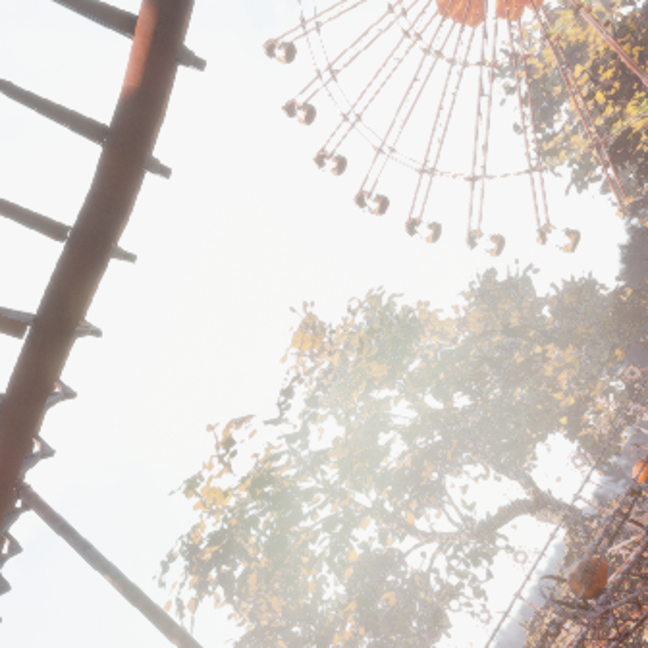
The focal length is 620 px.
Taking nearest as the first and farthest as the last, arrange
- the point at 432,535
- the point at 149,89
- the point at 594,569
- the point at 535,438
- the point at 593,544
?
the point at 149,89
the point at 594,569
the point at 593,544
the point at 432,535
the point at 535,438

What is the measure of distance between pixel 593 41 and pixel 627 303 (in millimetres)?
36954

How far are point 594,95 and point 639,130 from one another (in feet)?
16.6

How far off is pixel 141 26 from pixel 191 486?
35064mm

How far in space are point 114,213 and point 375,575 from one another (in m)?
64.7

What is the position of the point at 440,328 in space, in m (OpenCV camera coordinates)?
(14.25, 1.19, 78.58)

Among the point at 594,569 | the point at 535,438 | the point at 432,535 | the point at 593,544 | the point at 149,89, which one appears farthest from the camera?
the point at 535,438

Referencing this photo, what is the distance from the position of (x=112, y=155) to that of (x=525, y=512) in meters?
46.2

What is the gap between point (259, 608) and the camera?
61.1 m

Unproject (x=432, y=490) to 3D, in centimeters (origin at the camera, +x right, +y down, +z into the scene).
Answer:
(723, 1149, 4115)

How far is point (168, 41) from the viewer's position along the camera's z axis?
5129mm

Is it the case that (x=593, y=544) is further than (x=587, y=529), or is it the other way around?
(x=587, y=529)

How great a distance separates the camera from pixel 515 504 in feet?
146

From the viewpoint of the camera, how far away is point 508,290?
7545 centimetres

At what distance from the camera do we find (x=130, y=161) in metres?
5.21

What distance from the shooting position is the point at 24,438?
5.29 m

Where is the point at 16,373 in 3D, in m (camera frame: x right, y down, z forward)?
(-2.68, 0.45, 5.17)

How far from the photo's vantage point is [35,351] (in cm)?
514

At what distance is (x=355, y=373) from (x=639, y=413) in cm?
3913

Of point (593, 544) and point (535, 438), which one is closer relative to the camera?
point (593, 544)

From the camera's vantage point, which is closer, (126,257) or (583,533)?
(126,257)

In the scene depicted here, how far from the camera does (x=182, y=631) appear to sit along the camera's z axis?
18.0 feet

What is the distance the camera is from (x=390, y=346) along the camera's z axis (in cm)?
5617
